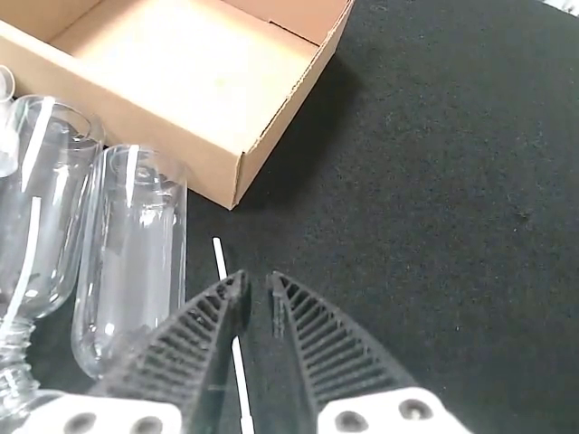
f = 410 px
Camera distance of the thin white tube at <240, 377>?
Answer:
Its depth is about 7.5 in.
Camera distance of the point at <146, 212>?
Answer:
Its depth is about 7.5 in.
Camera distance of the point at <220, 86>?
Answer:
Its depth is about 10.2 in.
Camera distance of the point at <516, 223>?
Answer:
Its depth is about 10.3 in.
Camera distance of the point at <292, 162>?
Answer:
Its depth is about 9.7 in.
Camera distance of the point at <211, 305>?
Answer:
Its depth is about 4.3 in.
